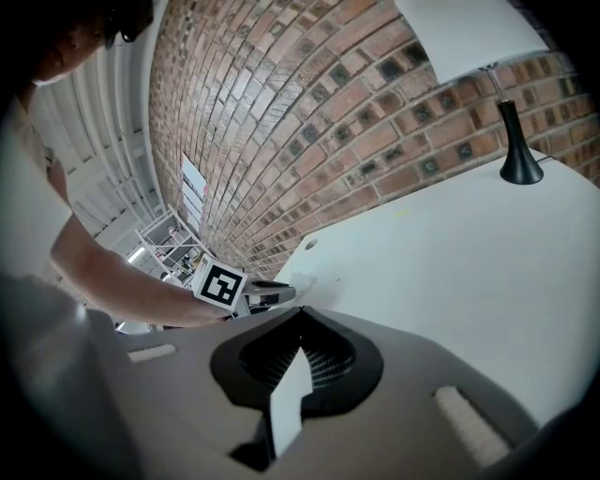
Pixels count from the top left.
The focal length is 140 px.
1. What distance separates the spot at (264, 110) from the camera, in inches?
Around 13.7 in.
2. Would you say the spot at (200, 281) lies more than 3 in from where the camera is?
yes
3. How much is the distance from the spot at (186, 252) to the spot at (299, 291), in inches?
Estimated: 92.5 in.
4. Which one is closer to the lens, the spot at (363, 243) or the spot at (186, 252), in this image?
Closer: the spot at (363, 243)
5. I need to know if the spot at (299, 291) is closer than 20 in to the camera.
yes
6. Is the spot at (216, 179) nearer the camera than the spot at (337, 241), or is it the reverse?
The nearer one is the spot at (337, 241).
